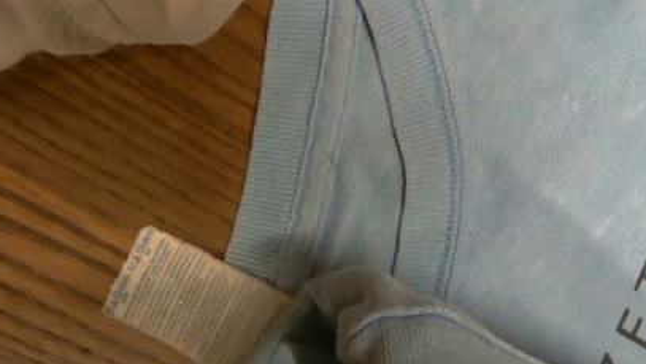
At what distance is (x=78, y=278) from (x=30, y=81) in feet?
0.171

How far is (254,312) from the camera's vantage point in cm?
14.7

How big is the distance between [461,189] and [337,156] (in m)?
0.038

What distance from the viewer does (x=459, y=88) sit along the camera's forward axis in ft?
0.491

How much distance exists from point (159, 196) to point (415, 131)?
0.073 meters

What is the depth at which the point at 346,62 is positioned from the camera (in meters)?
0.147

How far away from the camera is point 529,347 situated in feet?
0.496

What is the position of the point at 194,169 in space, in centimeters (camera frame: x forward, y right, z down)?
(14.5, -3.4, -0.3)

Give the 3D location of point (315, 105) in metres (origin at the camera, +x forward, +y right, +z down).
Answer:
(0.147, -0.002, -0.021)

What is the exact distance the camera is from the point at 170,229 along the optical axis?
0.145 meters

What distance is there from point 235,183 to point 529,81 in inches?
3.59

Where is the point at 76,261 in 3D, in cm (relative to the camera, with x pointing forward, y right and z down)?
(14.3, -6.5, 2.1)

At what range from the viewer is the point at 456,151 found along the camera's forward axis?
15.0 centimetres

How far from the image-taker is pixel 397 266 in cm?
14.9

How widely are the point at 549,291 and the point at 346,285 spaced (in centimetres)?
6.6

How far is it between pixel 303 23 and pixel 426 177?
5.5 cm

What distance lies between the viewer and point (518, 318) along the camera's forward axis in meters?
0.151

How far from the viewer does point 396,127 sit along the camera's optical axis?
0.148 meters
